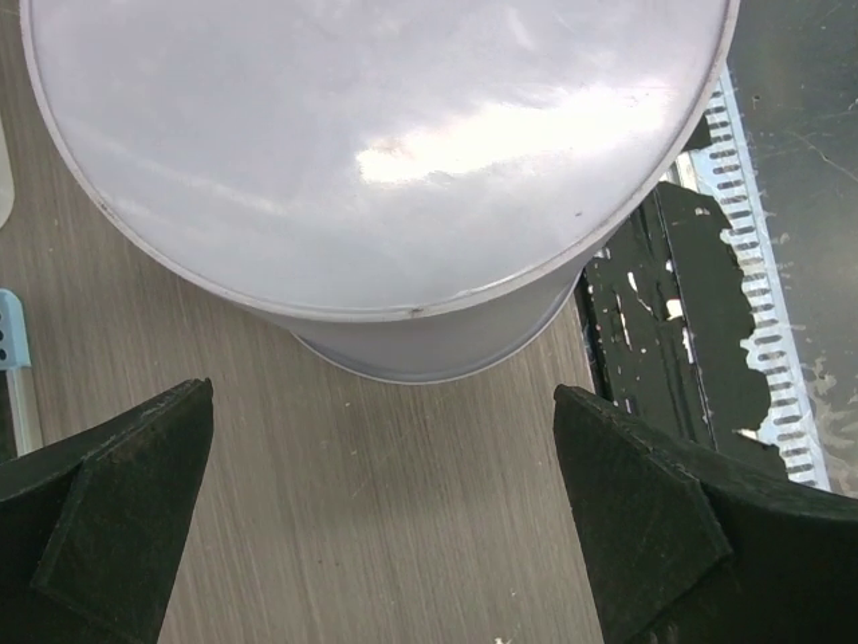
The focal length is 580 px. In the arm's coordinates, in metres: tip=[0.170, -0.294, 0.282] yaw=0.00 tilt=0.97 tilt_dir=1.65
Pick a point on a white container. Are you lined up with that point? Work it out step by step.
White container: at (377, 161)
Going straight down, the gripper lands at: (430, 386)
Offset right in the image ≈ 0.000 m
Offset up in the image ≈ 0.061 m
Image right, in the arm's axes = (cos(yaw), sin(yaw)) = (cos(0.00), sin(0.00)) = (1.000, 0.000)
Image up, in the arm's axes = (-sin(yaw), cos(yaw)) = (0.000, 1.000)
Move = offset right × image right + offset up × image up = 0.000 × (1.000, 0.000) + 0.061 × (0.000, 1.000) = (0.000, 0.061) m
Goal = tip + move = (0.170, -0.294) + (0.000, 0.061) = (0.170, -0.233) m
Length of the move = √(0.000² + 0.061²) = 0.061 m
Lined up (within 0.02 m)? 0.061 ≥ 0.02, so no
